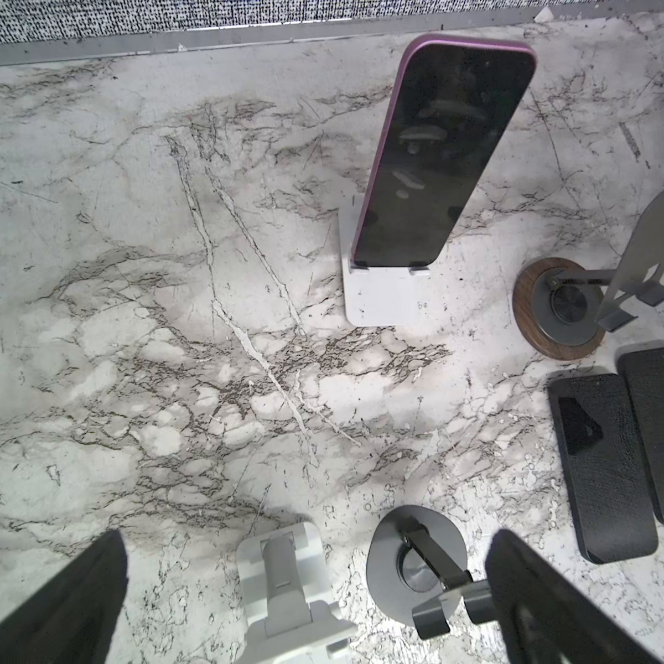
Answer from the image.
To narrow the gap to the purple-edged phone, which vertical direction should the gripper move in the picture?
Up.
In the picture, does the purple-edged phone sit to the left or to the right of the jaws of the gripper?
Right.
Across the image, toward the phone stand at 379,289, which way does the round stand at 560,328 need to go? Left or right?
Left.
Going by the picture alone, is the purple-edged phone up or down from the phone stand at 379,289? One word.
Up.
